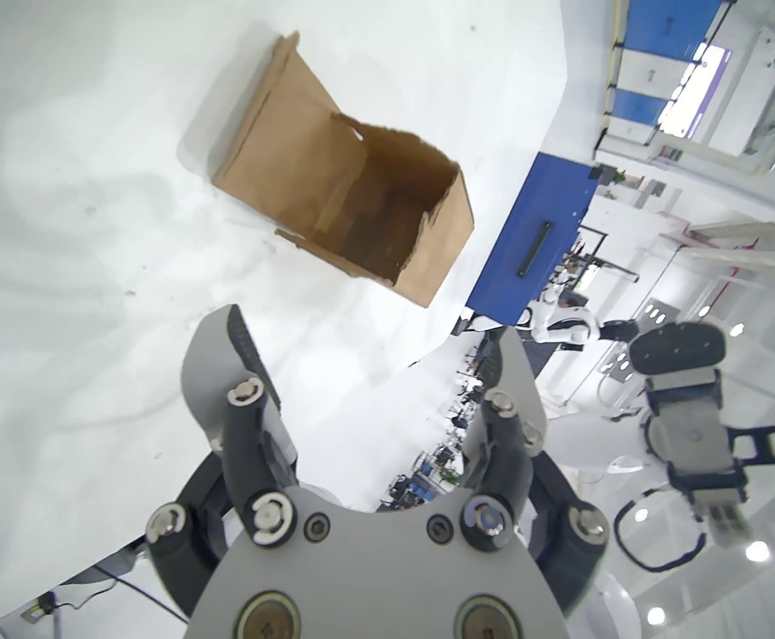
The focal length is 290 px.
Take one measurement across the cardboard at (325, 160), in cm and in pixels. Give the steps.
True size ~ 16.8 cm
Opposite edges: (250, 104), (455, 258)
Size in the image = sqrt((455 - 250)**2 + (258 - 104)**2) = 256 px
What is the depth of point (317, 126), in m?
0.168
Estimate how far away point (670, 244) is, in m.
5.626
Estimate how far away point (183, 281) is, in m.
0.154
